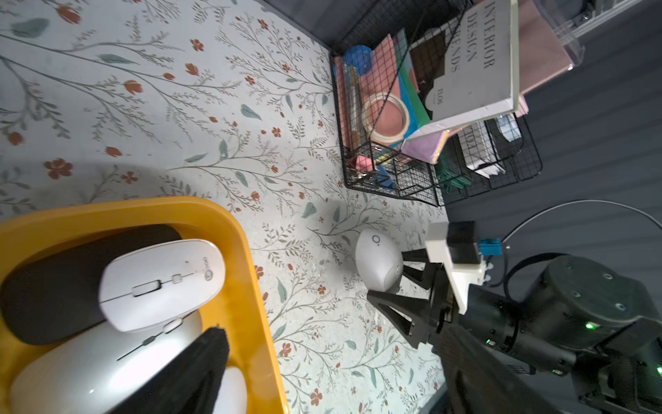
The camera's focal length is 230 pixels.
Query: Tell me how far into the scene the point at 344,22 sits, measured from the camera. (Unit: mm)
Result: 509 mm
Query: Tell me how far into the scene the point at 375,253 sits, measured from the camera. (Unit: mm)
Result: 285 mm
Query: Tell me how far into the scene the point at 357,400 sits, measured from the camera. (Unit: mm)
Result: 337 mm
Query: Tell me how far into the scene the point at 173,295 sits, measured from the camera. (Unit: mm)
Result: 182 mm
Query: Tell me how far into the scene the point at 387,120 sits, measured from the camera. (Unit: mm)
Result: 448 mm
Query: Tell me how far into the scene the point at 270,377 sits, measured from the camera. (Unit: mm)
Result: 210 mm
